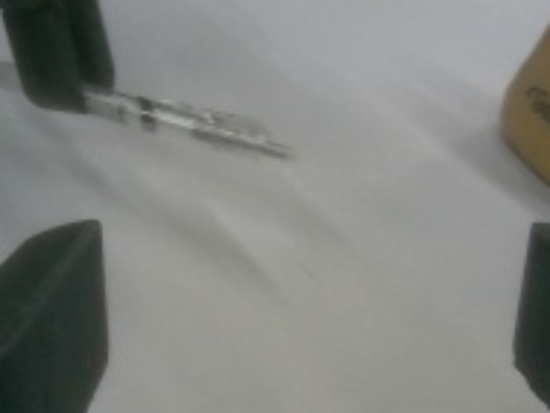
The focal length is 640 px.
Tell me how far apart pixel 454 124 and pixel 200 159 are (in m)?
0.129

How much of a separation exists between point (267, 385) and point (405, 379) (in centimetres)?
4.5

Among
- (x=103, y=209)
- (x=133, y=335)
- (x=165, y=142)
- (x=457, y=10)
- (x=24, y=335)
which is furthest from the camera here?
(x=457, y=10)

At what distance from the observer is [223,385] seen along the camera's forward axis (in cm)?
19.8

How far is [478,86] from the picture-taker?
34.7cm

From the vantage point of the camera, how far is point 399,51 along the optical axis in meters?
0.367

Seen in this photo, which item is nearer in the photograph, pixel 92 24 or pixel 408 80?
pixel 92 24

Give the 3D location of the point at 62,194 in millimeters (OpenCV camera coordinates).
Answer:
(-85, -5, 252)

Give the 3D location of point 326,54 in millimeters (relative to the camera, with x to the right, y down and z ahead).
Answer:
(28, -84, 355)

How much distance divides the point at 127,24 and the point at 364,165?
6.53 inches

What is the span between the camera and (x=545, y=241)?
0.094 m

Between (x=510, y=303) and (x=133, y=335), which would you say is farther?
(x=510, y=303)

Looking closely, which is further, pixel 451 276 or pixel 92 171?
pixel 92 171

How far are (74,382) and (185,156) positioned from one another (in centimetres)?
20.1

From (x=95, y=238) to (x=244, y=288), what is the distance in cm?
13.9

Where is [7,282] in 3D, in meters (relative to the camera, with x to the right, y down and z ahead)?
(-0.034, 0.010, 0.078)

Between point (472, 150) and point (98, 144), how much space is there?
0.567 feet

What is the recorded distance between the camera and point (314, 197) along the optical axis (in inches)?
10.53

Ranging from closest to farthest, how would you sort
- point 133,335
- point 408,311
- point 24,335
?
point 24,335 → point 133,335 → point 408,311

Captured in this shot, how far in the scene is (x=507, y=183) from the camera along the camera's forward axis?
28.8 centimetres

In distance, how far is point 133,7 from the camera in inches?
14.65

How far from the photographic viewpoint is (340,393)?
0.201m

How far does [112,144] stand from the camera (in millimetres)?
279
